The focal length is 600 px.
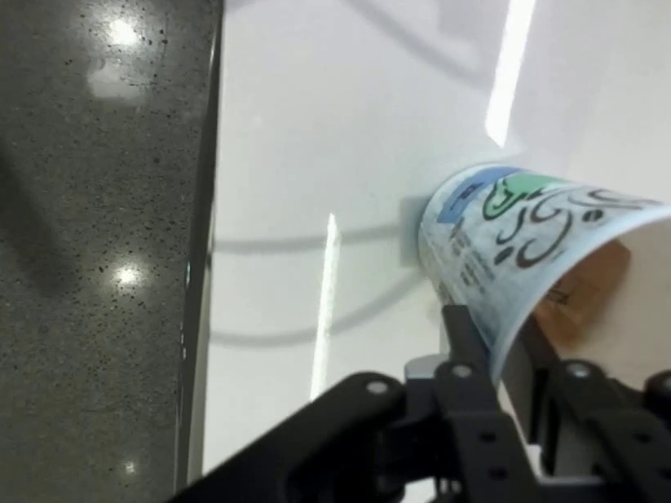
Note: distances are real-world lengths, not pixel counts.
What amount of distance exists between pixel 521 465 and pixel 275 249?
0.167m

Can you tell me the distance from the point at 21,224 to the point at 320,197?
3.300ft

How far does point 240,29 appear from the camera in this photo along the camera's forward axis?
0.212 metres

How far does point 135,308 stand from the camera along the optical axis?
1.169 meters

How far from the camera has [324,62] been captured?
0.219 metres

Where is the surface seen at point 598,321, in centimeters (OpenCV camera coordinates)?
(9.2, 2.4, 20.1)

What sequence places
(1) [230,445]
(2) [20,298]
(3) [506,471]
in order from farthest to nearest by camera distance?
(2) [20,298]
(1) [230,445]
(3) [506,471]

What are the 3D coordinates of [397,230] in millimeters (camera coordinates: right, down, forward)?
(26, -9, 245)

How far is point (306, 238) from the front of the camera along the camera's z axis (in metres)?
0.242

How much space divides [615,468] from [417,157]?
163 mm

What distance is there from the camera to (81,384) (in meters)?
1.215

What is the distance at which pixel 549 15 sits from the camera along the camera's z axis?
0.723 feet

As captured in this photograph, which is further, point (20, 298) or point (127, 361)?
point (127, 361)

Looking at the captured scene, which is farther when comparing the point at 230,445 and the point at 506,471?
the point at 230,445

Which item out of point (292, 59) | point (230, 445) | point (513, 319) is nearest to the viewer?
point (513, 319)

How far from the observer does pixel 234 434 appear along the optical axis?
0.273 meters

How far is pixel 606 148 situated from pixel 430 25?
0.091m

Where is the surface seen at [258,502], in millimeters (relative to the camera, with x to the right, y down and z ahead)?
(-11, 38, 89)

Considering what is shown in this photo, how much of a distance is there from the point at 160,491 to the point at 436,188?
129.7 cm

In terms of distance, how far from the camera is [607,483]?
91 millimetres

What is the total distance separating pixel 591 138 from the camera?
0.786 ft

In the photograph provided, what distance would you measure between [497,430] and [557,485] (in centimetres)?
1.2

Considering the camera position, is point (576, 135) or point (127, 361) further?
point (127, 361)
